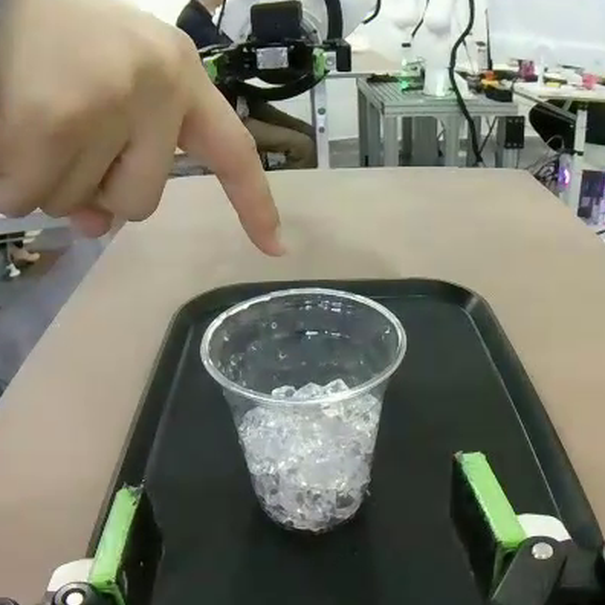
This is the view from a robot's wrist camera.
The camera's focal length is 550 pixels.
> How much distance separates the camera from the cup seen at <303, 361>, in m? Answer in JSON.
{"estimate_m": 0.294}
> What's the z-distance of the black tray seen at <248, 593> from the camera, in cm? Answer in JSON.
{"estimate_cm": 25.6}
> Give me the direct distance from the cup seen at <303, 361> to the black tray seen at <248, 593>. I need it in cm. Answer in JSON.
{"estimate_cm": 12.5}
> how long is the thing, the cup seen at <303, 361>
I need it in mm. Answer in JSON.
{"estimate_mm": 118}
